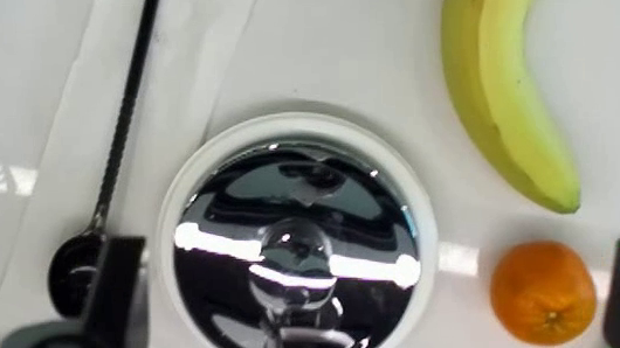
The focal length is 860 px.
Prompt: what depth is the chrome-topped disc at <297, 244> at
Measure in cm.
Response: 44.1 cm

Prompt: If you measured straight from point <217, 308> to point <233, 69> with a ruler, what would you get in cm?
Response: 12.7 cm

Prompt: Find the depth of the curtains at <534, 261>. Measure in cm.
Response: Curtains not found

